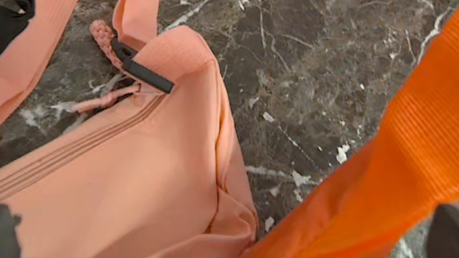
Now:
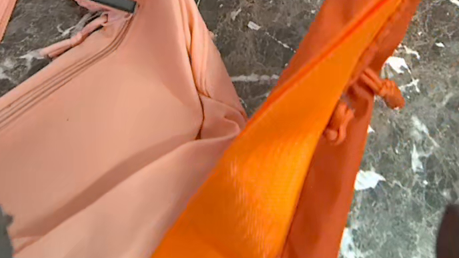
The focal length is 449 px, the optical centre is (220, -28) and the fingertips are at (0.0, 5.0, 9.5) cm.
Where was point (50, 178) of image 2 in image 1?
[67, 240]
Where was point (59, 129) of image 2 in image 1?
[81, 191]
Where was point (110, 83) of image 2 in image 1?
[133, 154]
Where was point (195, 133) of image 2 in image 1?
[206, 225]
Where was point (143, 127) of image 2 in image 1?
[158, 206]
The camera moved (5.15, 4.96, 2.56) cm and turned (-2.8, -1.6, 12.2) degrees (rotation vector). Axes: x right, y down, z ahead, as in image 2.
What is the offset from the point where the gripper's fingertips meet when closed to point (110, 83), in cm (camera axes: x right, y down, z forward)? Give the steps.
Same point in image 1: (133, 154)
Lens distortion: small
With the camera's turn undone = (133, 154) rotated by (2.8, 1.6, -12.2) degrees = (184, 141)
Disparity in x = 184 - 110 = 74 px
Pixels from centre = 184 - 220 = -36 px
Depth = (focal length * move right - pixels from centre * move ahead) / disparity = (449 * 5.15 - (-36) * 2.56) / 74 = (2312.35 - (-92.16)) / 74 = 2404.51 / 74 = 32.5 cm
Right of the camera ~ -8.0 cm
Down from the camera ~ 7.5 cm
Offset = (right, down, depth) - fingertips = (-8.0, 7.5, 32.5) - (0.0, 5.0, 9.5) = (-8.0, 2.5, 23.0) cm
Is that point where the fingertips would close? no
